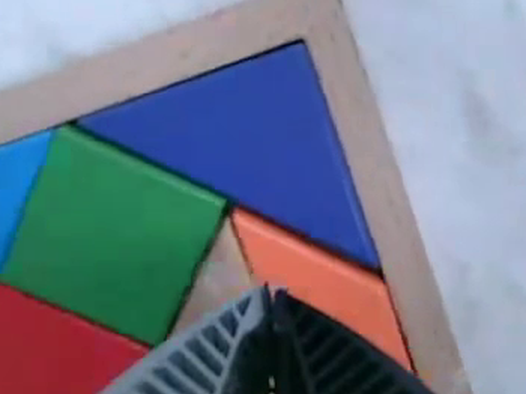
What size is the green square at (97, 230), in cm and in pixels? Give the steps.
Physical size ≈ 3.6 cm
Edge pixels: (29, 201), (193, 272)
Size in pixels = √((193 - 29)² + (272 - 201)²) = 179 px
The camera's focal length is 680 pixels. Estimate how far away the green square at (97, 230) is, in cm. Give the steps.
Depth = focal length × physical size / size in pixels = 680 × 3.6 / 179 = 13.7 cm
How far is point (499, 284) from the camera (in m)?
0.147
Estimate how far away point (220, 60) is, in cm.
13.3
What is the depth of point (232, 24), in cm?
13.2
